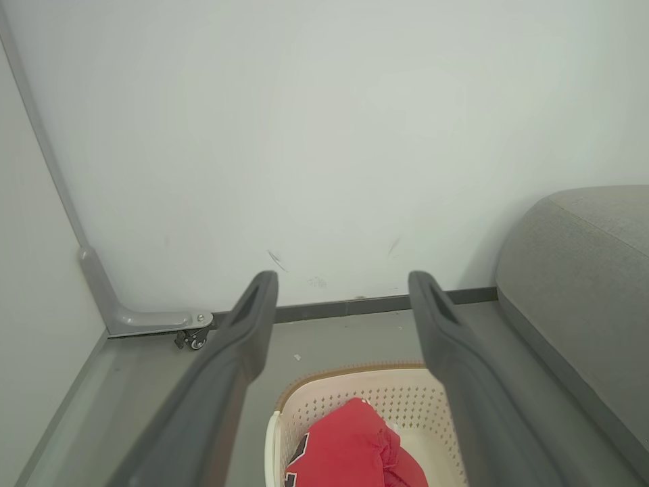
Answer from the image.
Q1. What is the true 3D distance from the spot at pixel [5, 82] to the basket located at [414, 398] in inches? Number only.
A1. 29.2

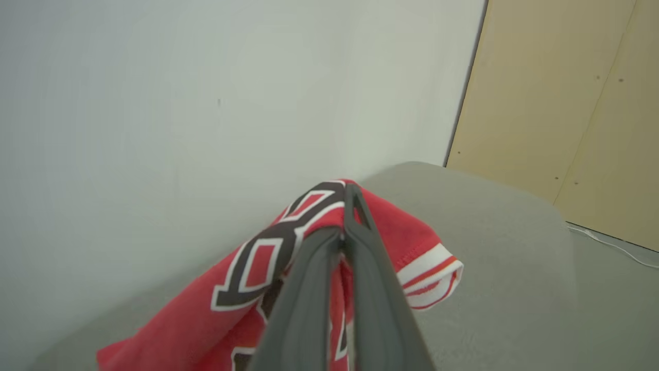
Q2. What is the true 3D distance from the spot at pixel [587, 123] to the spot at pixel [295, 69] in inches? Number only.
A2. 51.3

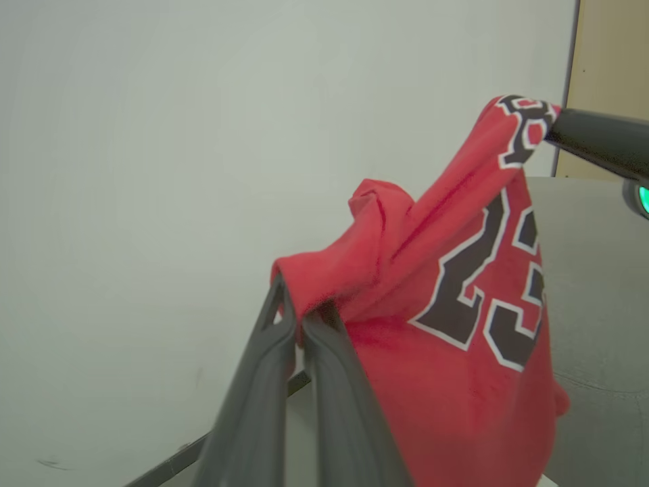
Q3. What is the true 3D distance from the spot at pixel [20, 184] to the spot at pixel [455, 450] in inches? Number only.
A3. 20.3

